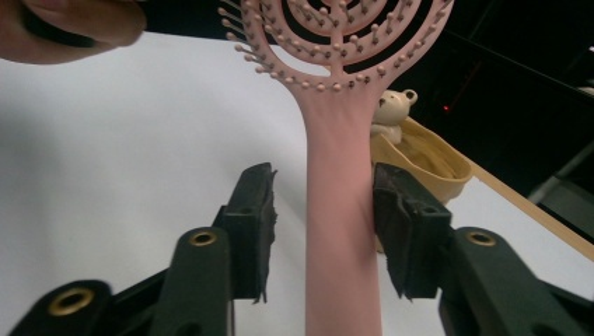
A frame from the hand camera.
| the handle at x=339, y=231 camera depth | 0.092m |
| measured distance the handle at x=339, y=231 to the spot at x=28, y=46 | 0.150m |
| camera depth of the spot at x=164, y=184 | 0.215m |
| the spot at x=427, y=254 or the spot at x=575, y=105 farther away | the spot at x=575, y=105 |
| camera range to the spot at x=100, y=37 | 0.132m |
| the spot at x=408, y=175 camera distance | 0.095m |
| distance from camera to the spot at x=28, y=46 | 0.129m |
